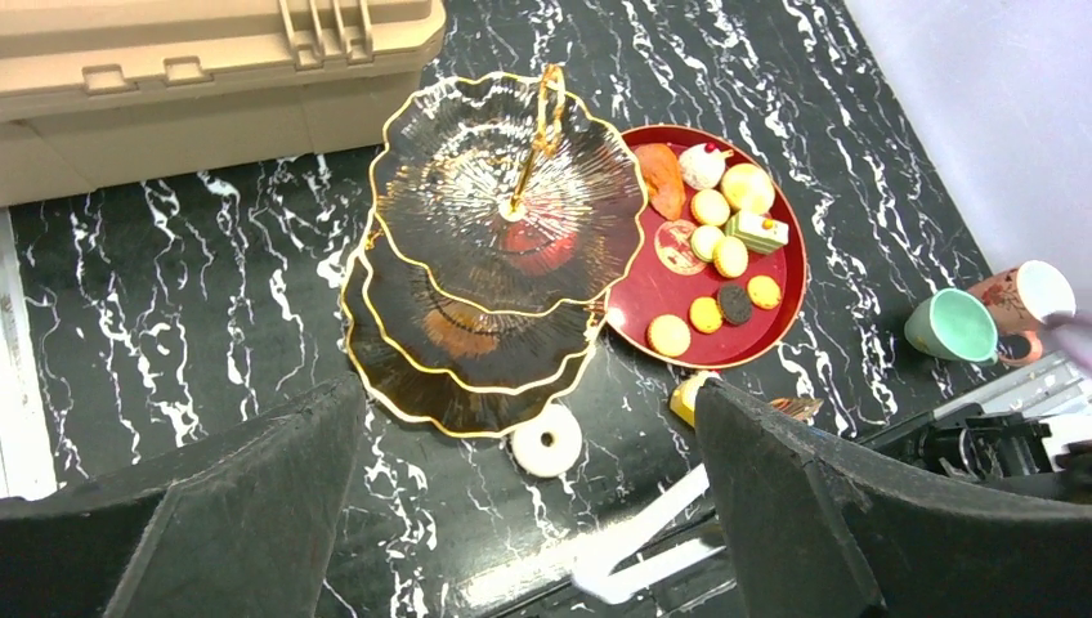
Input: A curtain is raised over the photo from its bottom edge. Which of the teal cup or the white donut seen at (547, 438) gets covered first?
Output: the white donut
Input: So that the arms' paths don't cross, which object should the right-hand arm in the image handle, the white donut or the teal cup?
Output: the teal cup
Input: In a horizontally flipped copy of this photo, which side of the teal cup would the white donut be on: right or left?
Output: right
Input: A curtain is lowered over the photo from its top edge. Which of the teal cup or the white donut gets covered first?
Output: the teal cup
